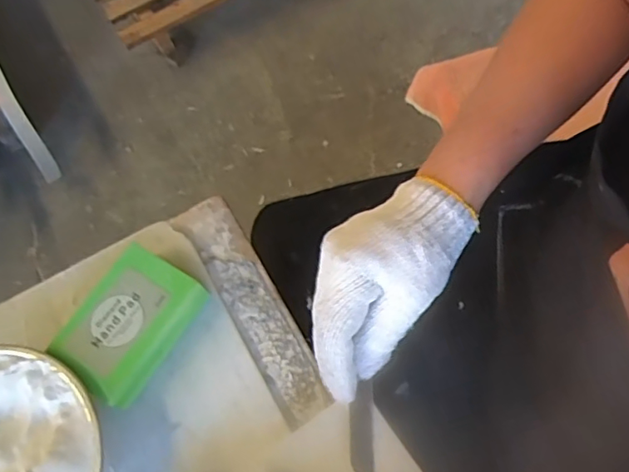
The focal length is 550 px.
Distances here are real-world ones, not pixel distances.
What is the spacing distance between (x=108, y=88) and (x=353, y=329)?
137.2 cm

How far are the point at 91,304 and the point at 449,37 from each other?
5.066 ft

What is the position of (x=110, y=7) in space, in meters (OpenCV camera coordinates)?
(-0.547, -0.615, 1.522)

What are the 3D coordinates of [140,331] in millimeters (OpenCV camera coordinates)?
(-110, 61, 353)

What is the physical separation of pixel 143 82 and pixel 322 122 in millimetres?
497

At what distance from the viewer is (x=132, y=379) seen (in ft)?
1.15

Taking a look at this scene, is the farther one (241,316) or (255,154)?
(255,154)

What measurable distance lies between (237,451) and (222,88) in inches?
52.93

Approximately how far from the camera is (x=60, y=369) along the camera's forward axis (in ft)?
1.12

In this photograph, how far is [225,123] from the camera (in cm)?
151.6

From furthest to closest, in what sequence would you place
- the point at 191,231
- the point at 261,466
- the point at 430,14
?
the point at 430,14
the point at 191,231
the point at 261,466

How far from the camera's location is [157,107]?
4.961 feet

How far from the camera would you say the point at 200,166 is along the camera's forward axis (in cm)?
145.1

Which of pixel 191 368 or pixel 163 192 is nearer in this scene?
pixel 191 368

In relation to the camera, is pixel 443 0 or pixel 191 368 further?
pixel 443 0

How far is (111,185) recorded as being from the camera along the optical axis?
140.6 cm

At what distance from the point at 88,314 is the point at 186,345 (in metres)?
0.07

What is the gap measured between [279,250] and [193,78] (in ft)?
3.47

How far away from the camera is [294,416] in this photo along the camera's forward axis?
35.5 cm

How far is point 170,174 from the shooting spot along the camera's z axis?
56.34 inches

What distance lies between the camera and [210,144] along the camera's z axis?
1484 mm

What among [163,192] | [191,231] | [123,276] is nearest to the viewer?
[123,276]

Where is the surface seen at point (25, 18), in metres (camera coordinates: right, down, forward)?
(-0.722, -0.543, 1.426)
